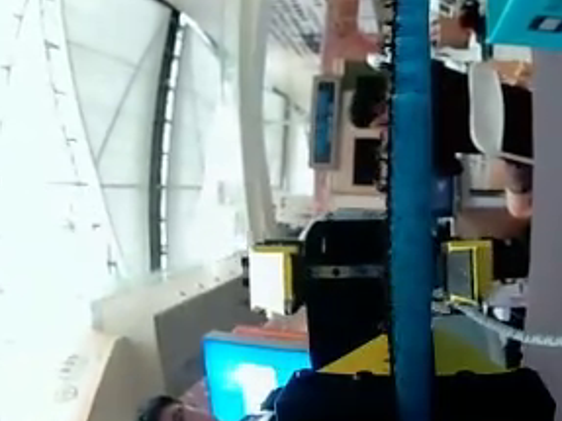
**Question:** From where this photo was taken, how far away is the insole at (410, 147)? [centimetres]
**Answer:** 7.4

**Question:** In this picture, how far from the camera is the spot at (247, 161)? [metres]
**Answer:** 7.581

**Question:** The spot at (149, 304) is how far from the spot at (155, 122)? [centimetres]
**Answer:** 352.0

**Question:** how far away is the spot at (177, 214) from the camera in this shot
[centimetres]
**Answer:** 828.5

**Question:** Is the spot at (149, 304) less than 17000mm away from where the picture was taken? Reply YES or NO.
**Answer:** YES

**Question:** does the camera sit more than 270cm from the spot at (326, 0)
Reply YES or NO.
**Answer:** YES

